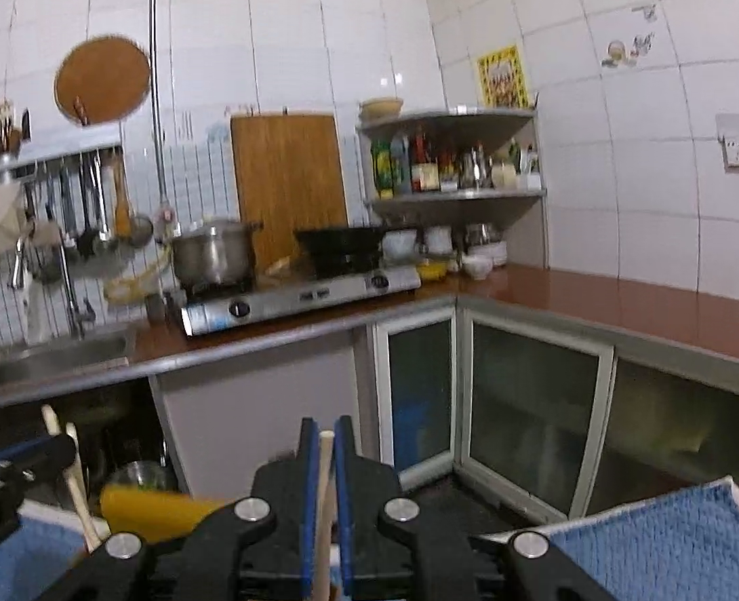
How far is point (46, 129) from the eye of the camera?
1.05m

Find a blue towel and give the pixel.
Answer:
(695,587)

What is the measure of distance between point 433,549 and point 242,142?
1580mm

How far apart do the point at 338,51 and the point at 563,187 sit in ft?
3.60

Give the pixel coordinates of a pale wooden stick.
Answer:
(323, 483)

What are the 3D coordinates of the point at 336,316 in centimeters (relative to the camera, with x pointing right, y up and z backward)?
(-8.8, -4.3, -111.8)

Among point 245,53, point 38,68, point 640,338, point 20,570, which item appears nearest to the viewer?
point 20,570

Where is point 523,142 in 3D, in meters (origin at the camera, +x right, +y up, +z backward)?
(0.650, 0.651, -1.566)

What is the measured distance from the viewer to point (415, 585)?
0.06 meters

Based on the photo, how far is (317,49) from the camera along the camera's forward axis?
1.55m

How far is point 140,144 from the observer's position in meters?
1.24

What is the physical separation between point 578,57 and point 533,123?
358 millimetres

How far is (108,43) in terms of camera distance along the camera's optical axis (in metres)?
1.09

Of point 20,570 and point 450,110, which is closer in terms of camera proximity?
point 20,570

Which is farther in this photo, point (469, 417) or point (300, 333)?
point (469, 417)

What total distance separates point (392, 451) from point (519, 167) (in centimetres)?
115.8

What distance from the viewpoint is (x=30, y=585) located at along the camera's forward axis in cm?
22.5

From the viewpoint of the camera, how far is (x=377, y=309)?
1158 mm

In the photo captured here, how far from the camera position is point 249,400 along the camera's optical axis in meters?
1.06
